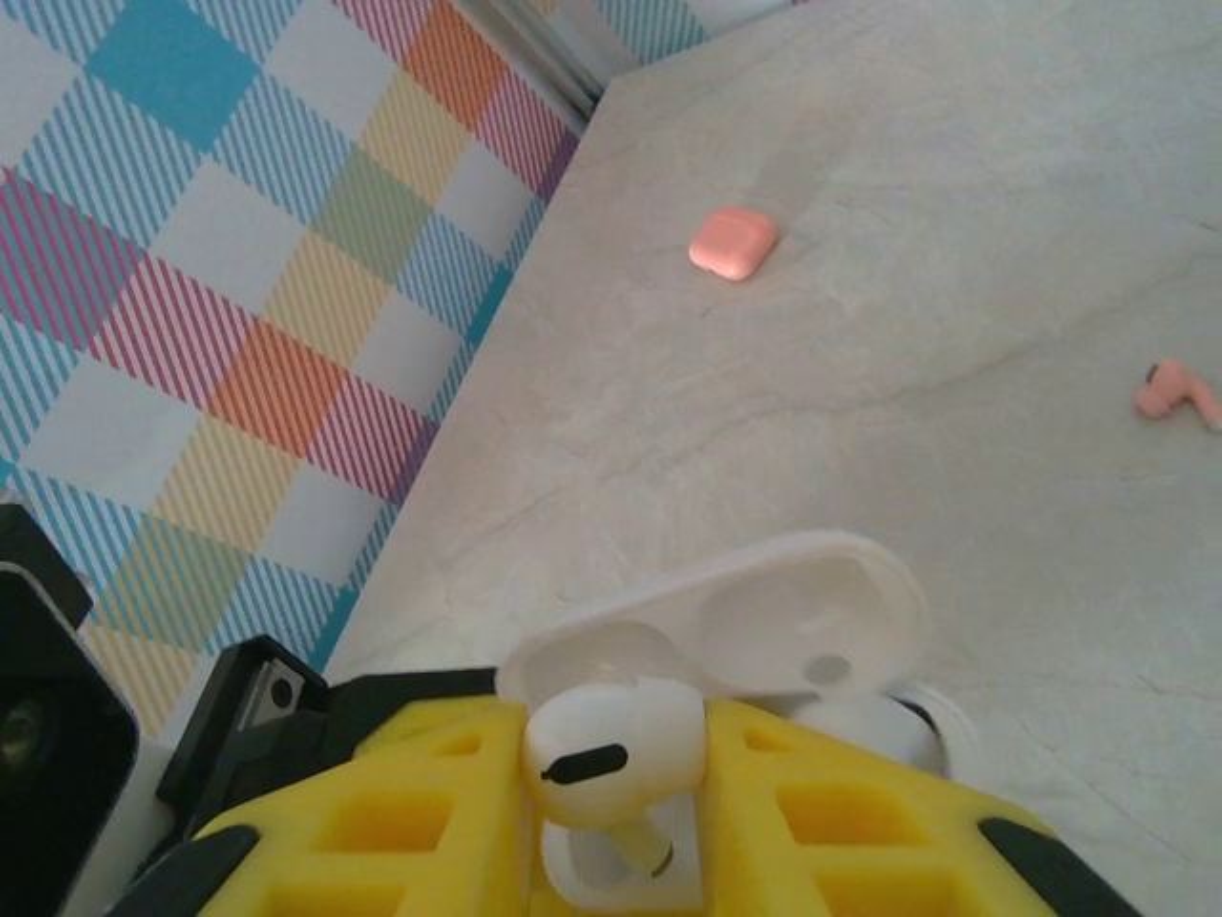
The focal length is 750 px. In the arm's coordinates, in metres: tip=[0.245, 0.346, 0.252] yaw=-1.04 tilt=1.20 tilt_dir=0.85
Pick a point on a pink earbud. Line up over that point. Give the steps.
Pink earbud: pixel (1169, 394)
Going straight down, the gripper lands at: (614, 744)
Gap right in the image ≈ 0.089 m
Gap up in the image ≈ 0.160 m
Image right, in the arm's axes = (cos(yaw), sin(yaw)) = (cos(-1.04), sin(-1.04)) = (0.506, -0.862)
Image up, in the arm's axes = (-sin(yaw), cos(yaw)) = (0.862, 0.506)
Move = gap right × image right + gap up × image up = 0.089 × (0.506, -0.862) + 0.160 × (0.862, 0.506) = (0.183, 0.004) m
Target = tip + move = (0.245, 0.346) + (0.183, 0.004) = (0.428, 0.350) m
Distance to move = √(0.183² + 0.004²) = 0.183 m
Lined up already (within 0.02 m)? 0.183 ≥ 0.02, so no
